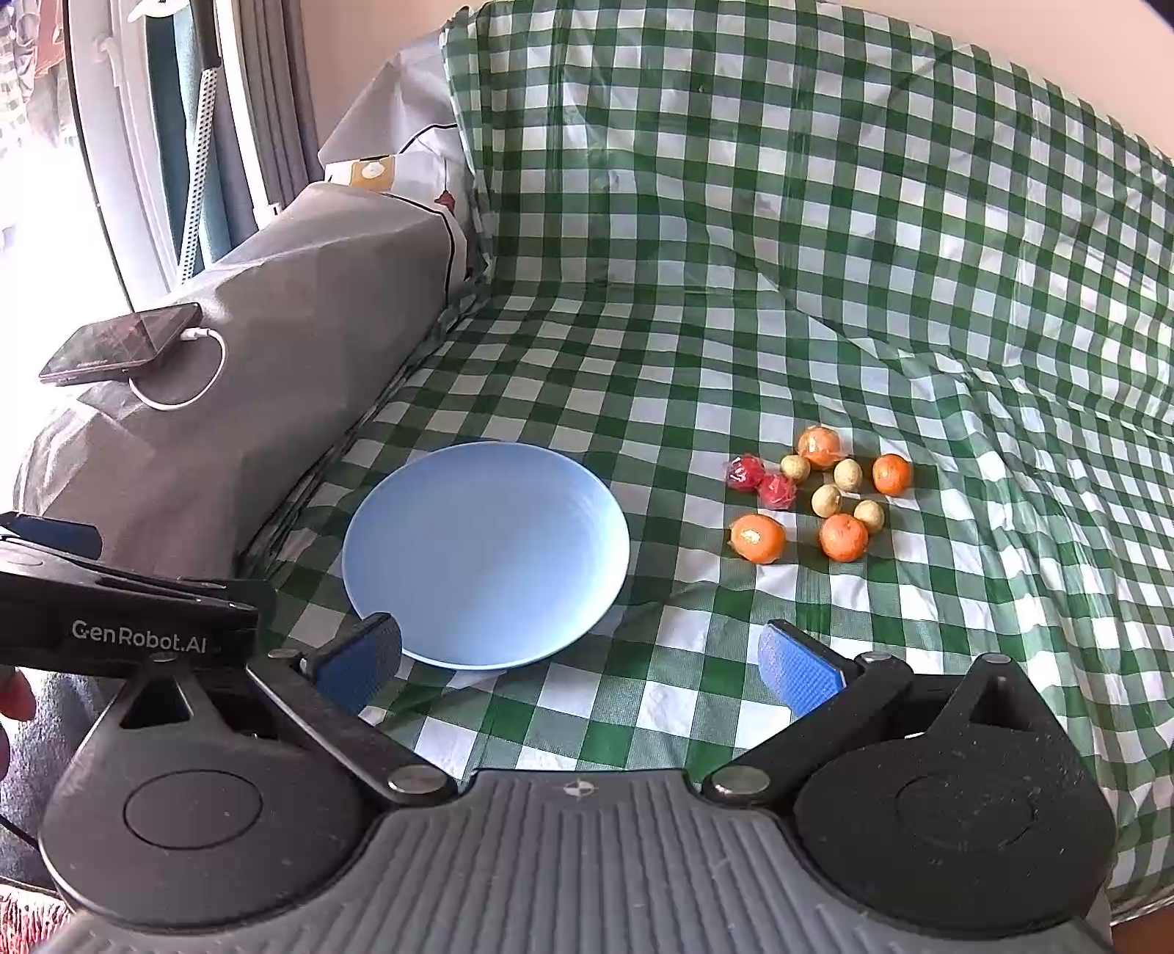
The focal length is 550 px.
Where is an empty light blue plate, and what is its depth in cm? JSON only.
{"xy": [486, 551], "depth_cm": 37.5}
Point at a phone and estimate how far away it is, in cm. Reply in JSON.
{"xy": [122, 344], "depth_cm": 27.9}
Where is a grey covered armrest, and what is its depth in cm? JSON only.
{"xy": [243, 412], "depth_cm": 32.2}
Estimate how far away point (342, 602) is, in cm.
34.2
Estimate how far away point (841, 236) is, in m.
0.55
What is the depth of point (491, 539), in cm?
38.3
